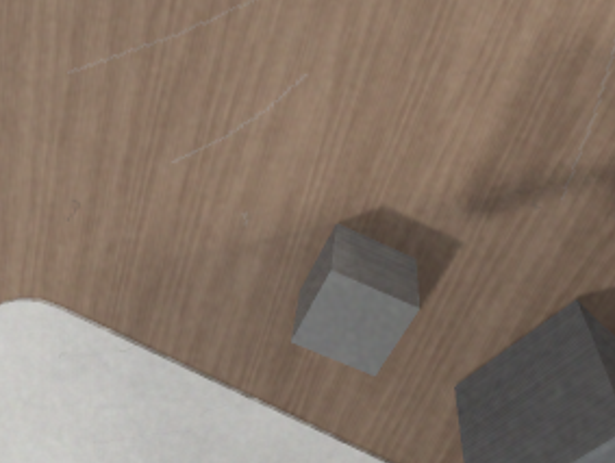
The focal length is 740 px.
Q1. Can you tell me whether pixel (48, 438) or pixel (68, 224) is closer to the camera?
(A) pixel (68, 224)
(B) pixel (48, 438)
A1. A

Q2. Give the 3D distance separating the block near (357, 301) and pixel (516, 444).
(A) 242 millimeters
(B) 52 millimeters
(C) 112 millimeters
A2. B

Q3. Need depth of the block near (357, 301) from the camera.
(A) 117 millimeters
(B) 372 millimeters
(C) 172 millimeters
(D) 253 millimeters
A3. C

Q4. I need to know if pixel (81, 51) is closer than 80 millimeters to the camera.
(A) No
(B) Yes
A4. A

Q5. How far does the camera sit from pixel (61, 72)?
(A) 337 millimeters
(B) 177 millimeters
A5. B

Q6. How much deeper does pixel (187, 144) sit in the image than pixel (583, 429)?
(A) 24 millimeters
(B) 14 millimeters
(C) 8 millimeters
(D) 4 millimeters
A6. A

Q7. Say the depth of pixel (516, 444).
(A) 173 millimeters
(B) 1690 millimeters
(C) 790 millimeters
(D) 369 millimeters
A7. A

